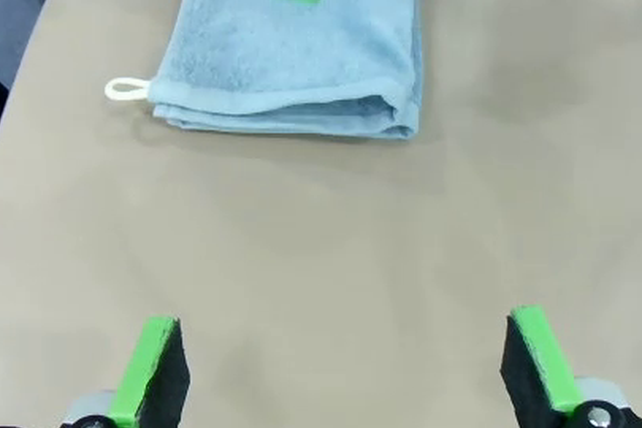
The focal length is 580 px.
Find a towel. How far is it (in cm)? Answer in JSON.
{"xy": [286, 34], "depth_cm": 39.9}
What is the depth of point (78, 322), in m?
0.320
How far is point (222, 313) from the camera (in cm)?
32.7
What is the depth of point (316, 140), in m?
0.374
